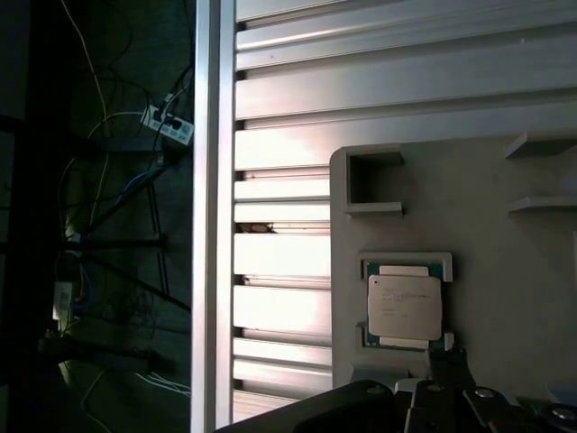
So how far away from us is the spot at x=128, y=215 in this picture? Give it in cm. Approximately 122.4 cm.
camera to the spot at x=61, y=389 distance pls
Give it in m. Approximately 1.281 m.
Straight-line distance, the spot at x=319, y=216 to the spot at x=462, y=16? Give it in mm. Approximately 160 mm.
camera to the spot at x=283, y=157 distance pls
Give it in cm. Approximately 25.2 cm.
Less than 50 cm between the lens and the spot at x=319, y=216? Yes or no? Yes.
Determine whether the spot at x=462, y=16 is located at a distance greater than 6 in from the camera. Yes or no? Yes.
